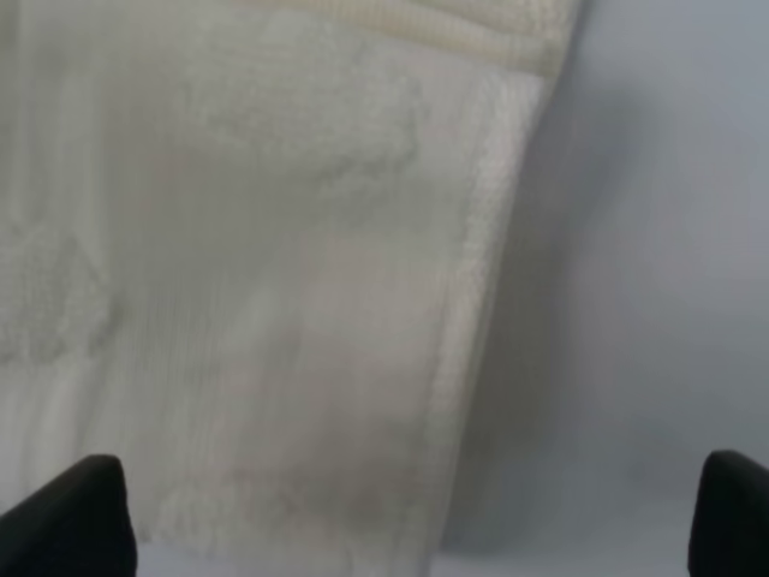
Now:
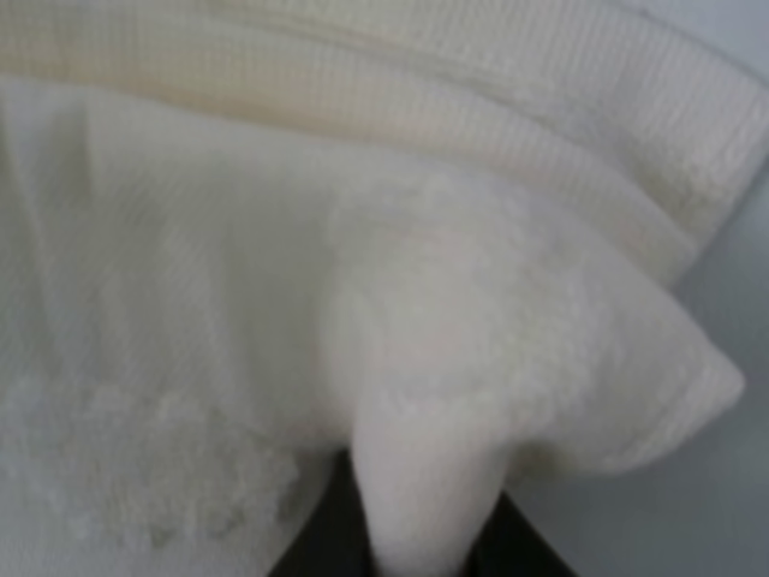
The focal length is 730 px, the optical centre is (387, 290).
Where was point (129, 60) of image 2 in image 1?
out of view
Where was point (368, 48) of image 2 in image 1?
out of view
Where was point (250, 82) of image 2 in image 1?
out of view
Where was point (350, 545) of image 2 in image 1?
on the gripper
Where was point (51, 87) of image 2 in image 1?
out of view
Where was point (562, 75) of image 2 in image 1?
out of view
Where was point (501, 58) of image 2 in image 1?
out of view
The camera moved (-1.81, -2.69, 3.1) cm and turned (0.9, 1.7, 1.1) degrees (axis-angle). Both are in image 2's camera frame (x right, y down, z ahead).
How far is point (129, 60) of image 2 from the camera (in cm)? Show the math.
In image 1: out of view, so can't triangulate
Depth by eye ~ 11.2 cm
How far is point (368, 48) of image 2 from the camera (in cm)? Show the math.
In image 1: out of view, so can't triangulate
Depth by eye ~ 10.9 cm
